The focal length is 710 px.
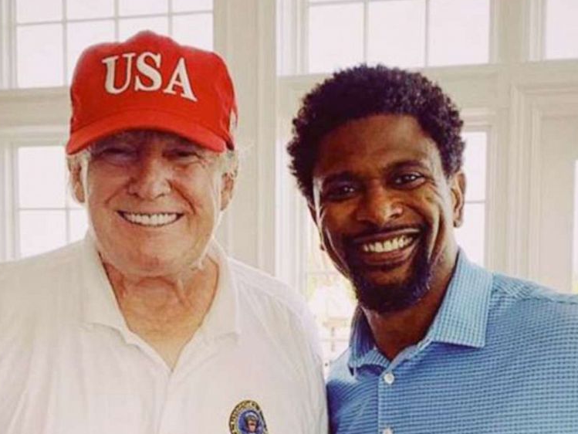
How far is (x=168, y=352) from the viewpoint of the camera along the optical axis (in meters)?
1.28

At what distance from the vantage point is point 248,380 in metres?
1.31

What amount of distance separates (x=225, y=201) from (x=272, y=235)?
1.76 m

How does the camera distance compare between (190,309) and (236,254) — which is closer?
(190,309)

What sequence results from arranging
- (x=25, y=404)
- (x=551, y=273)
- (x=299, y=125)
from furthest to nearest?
1. (x=551, y=273)
2. (x=299, y=125)
3. (x=25, y=404)

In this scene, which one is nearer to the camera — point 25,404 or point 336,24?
point 25,404

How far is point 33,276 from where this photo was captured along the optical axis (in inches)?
51.3

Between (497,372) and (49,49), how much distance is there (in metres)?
3.24

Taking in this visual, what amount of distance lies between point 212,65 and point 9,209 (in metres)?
2.83

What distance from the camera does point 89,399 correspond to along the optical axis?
119cm

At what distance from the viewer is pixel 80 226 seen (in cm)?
375

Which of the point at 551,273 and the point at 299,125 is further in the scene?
the point at 551,273

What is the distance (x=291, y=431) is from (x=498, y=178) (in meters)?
1.94

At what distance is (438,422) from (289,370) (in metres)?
0.33

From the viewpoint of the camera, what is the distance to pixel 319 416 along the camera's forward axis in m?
1.39

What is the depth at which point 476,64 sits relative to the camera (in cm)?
303

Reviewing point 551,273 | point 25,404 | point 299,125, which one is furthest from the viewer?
point 551,273

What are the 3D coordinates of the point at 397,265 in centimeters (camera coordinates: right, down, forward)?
(19, 9, 126)

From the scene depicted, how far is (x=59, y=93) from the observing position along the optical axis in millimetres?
3459

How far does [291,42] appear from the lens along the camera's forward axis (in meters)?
3.31

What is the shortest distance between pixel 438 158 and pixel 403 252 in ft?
0.61

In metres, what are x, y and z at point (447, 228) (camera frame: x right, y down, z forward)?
(0.29, 0.02, 1.31)

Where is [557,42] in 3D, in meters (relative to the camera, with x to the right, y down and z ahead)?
(1.15, -0.74, 3.08)
